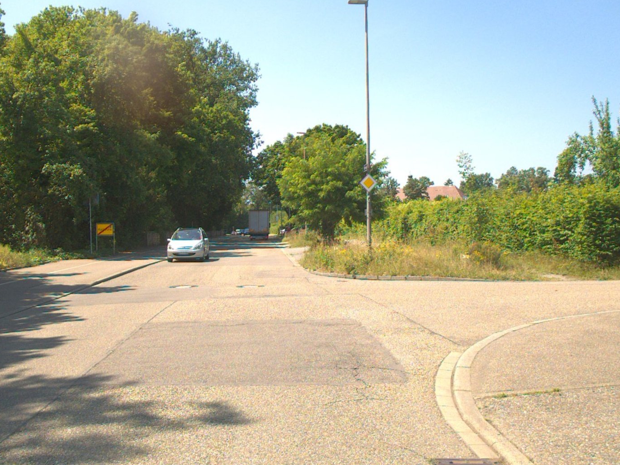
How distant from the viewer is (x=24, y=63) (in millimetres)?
42653

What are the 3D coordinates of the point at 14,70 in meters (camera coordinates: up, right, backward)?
(9.14, -17.48, -42.12)

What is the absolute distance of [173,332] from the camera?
10399 millimetres

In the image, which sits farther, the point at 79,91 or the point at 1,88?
the point at 79,91

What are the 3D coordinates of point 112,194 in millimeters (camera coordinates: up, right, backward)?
(2132, -11566, -42170)

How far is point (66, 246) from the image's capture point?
3922cm

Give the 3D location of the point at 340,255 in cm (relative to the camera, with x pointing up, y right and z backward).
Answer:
(-76, 104, -2517)

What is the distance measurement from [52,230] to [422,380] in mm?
34128

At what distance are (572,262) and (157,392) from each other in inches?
608

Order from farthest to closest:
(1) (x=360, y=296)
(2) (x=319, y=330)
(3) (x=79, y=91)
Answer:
(3) (x=79, y=91) → (1) (x=360, y=296) → (2) (x=319, y=330)

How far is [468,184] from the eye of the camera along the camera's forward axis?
72.1 ft

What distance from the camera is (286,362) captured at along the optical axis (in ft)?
26.1

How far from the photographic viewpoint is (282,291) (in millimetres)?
17627

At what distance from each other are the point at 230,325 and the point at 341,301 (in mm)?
3745

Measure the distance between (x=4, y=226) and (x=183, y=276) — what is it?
58.4 feet

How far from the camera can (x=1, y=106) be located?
36.6 meters

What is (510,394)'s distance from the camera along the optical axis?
663 centimetres

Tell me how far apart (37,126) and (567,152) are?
25.5 m

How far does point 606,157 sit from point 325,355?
25.1 m

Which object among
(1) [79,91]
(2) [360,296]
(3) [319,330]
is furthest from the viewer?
(1) [79,91]

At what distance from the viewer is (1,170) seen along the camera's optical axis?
124ft

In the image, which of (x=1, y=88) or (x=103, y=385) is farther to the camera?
(x=1, y=88)

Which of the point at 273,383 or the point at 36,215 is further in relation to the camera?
the point at 36,215
